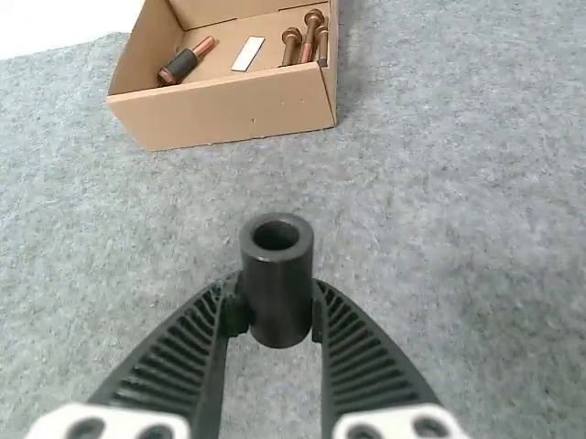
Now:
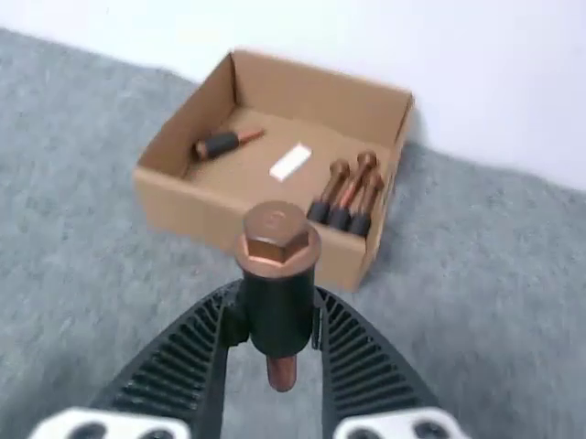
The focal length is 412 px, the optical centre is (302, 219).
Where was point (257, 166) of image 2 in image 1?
[220, 71]
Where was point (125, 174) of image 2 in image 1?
[113, 124]
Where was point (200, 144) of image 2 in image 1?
[163, 70]
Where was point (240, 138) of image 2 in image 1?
[196, 52]
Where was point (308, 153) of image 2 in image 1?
[261, 41]
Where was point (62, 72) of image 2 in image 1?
[33, 75]
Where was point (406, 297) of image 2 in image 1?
[387, 112]
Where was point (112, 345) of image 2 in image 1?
[151, 245]
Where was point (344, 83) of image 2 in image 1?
out of view
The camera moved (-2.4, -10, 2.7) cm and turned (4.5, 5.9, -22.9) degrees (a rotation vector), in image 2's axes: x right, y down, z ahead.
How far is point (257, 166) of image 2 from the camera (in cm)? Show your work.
Same point in image 1: (220, 71)
Lens distortion: small
Without the rotation = (220, 71) rotated by (-4.5, -5.9, 22.9) degrees = (237, 75)
Disparity in y = 75 - 166 = -91 px
Pixels from centre = 75 - 219 = -144 px
Depth = (focal length * move down - pixels from centre * move ahead) / disparity = (412 * (-10) - (-144) * 2.7) / (-91) = (-4120 - (-388.8)) / (-91) = -3731.2 / (-91) = 41.0 cm
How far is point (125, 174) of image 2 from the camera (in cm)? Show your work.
Same point in image 1: (113, 124)
Lens distortion: small
Without the rotation = (113, 124) rotated by (-4.5, -5.9, 22.9) degrees = (113, 77)
Disparity in y = 77 - 174 = -97 px
Pixels from centre = 77 - 219 = -142 px
Depth = (focal length * move down - pixels from centre * move ahead) / disparity = (412 * (-10) - (-142) * 2.7) / (-97) = (-4120 - (-383.4)) / (-97) = -3736.6 / (-97) = 38.5 cm
